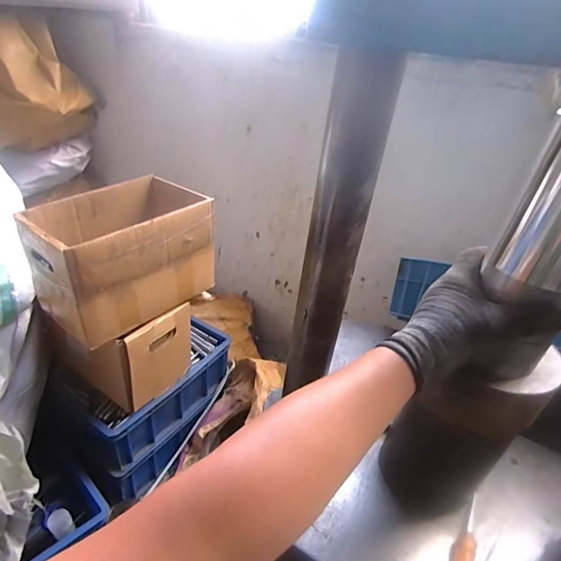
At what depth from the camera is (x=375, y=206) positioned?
1.07m

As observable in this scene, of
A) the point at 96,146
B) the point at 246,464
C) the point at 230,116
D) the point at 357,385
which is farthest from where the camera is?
the point at 96,146

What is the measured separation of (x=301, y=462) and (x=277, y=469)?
2.1 cm

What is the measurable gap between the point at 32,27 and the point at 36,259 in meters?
0.85

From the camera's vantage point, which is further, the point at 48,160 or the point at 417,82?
the point at 48,160

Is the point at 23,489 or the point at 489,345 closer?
the point at 489,345

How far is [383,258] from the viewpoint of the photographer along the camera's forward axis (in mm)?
1126

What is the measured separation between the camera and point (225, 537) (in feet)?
0.77

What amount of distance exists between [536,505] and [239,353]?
812mm

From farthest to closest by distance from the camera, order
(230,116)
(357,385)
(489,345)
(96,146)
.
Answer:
(96,146)
(230,116)
(489,345)
(357,385)

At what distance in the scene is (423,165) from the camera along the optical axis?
99.8cm

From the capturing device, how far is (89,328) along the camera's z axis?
0.65 meters

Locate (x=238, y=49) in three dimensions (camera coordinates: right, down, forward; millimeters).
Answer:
(-115, -586, 1080)

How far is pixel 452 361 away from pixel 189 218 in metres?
0.51

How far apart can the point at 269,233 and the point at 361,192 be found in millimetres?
839

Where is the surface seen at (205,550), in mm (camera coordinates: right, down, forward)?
(-46, 163, 228)

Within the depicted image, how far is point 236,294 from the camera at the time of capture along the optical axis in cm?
141.8

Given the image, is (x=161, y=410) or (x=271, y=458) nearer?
(x=271, y=458)

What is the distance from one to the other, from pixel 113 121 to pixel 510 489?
4.922ft

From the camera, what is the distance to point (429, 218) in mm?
1034

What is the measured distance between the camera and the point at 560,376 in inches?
17.62

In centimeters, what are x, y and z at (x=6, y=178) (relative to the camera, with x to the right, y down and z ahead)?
(-72.0, -26.5, 101.4)

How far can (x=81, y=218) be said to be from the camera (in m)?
0.75
